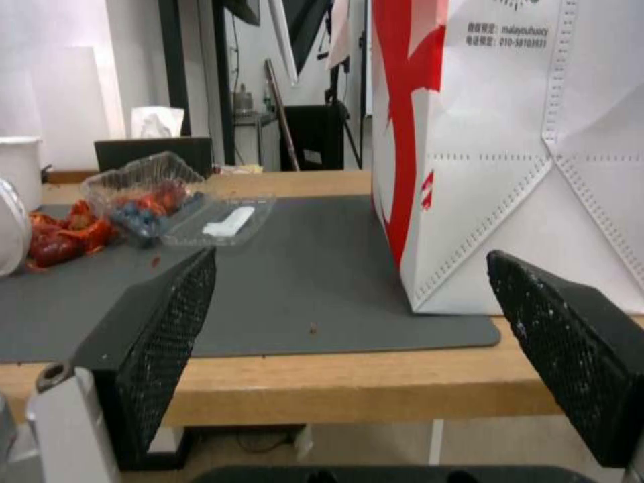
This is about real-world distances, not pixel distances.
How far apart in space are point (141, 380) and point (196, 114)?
1202mm

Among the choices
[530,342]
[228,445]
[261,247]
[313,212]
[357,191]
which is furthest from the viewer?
[228,445]

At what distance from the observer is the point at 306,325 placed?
25.8 cm

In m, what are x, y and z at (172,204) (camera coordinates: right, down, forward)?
(-0.239, -0.045, 0.516)

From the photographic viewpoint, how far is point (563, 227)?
0.235 metres

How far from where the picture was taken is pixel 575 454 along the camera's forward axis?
1137 millimetres

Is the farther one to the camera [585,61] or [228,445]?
[228,445]

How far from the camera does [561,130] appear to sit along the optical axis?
222 millimetres

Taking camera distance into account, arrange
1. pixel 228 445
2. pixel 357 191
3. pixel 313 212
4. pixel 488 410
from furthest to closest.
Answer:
1. pixel 228 445
2. pixel 357 191
3. pixel 313 212
4. pixel 488 410

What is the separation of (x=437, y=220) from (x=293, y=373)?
0.433 feet

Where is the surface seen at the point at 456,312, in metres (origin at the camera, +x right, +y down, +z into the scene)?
(0.105, 0.041, 0.254)

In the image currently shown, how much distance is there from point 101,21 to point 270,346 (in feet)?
2.738

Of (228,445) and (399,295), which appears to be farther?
(228,445)

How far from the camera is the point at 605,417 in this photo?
0.073m

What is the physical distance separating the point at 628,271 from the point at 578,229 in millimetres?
46

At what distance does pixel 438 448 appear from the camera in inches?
39.90

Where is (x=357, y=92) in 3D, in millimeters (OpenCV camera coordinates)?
(273, -881, 2537)

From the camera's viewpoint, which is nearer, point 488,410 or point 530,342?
point 530,342

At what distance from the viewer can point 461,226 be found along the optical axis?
9.42 inches

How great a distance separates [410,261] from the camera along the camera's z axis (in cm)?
26.3

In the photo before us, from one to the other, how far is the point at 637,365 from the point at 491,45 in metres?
0.191

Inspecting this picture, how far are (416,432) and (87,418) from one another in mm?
1304

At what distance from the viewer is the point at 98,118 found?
775 millimetres
